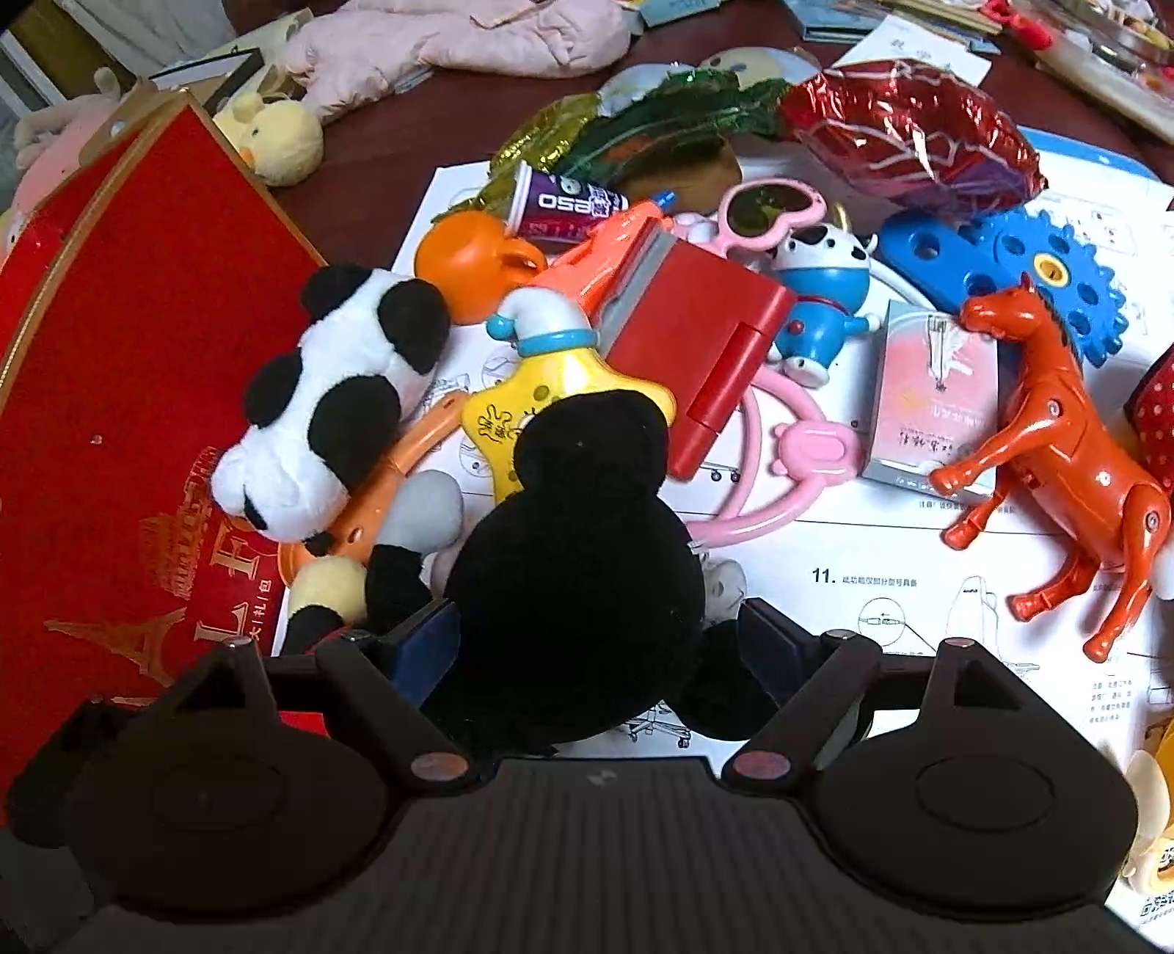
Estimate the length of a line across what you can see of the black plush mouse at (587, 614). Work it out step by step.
Physical size ≈ 11.3 cm
Edge pixels: (568, 397), (599, 734)
Size in pixels = √((599 − 568)² + (734 − 397)²) = 338 px
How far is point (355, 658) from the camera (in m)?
0.08
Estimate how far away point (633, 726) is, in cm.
22.0
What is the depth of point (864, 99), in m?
0.19
